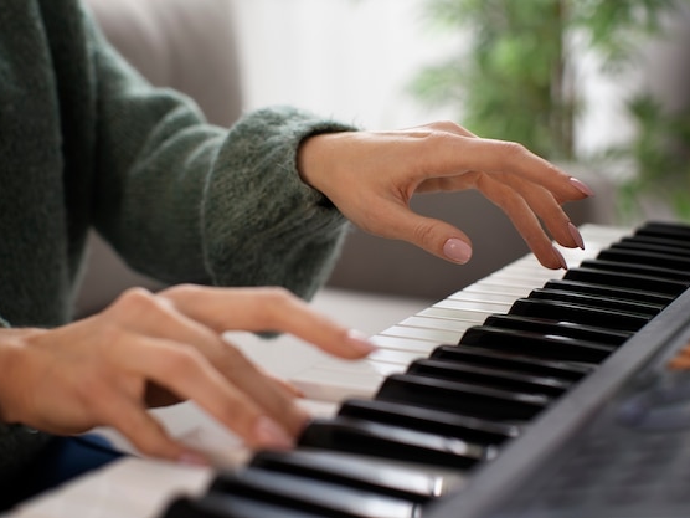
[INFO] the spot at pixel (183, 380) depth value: 0.666 meters
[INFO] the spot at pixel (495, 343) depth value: 0.805 meters
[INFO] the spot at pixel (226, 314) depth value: 0.710 meters
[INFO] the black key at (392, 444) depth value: 0.663 meters
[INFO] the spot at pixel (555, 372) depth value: 0.749 meters
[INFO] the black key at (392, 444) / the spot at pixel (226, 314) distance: 0.097 meters
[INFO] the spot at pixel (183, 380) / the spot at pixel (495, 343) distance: 0.197 meters
